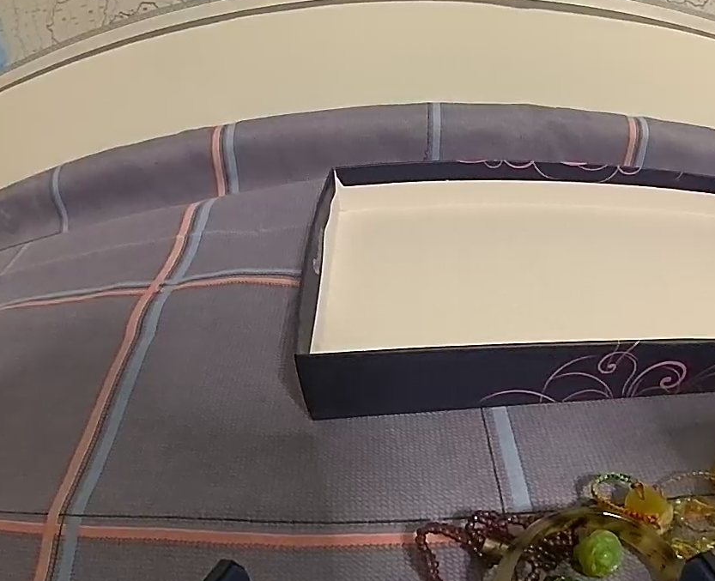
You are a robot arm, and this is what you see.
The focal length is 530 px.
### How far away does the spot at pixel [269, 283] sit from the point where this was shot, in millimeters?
The depth is 280 millimeters.

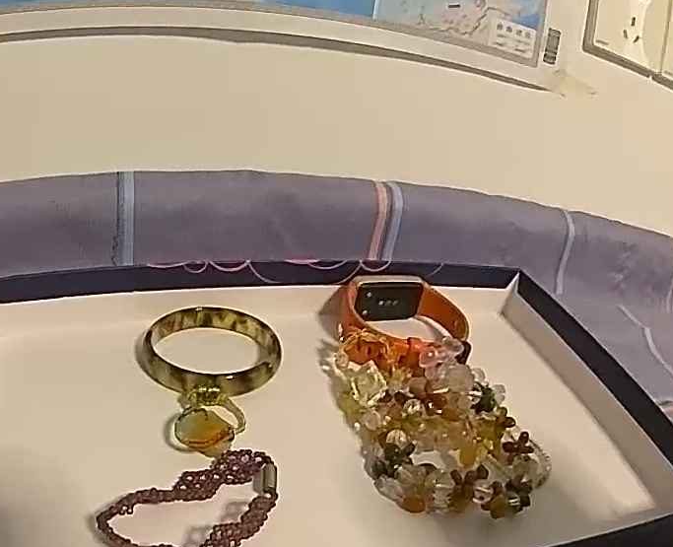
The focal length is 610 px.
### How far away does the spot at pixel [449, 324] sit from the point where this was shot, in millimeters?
The depth is 321 millimeters.

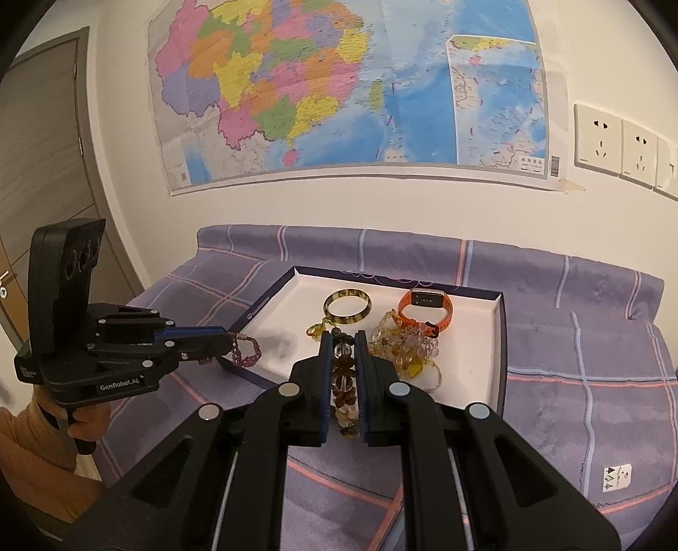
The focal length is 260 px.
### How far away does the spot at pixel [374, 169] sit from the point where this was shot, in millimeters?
The depth is 372 millimeters.

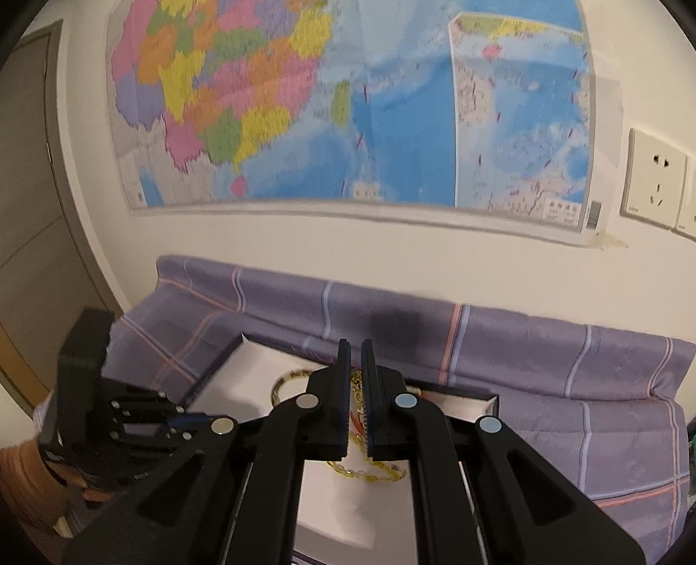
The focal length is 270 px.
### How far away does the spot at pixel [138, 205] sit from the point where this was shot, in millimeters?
The depth is 521 millimeters.

